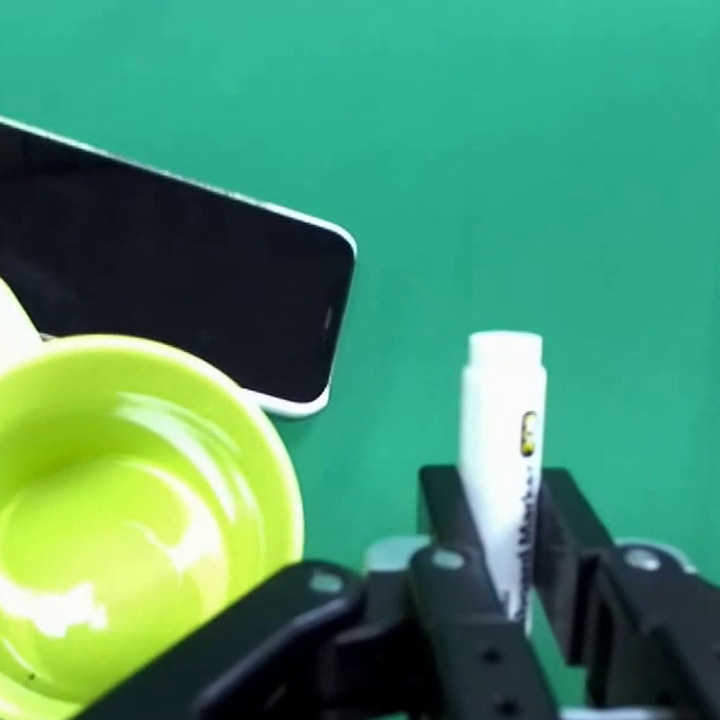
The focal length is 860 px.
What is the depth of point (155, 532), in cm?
26.5
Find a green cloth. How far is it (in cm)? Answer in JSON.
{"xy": [568, 156], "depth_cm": 36.3}
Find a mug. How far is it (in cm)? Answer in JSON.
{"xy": [93, 502], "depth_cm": 26.0}
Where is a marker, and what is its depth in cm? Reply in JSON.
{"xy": [500, 461], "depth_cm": 15.7}
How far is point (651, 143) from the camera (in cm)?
37.8
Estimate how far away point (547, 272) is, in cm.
34.4
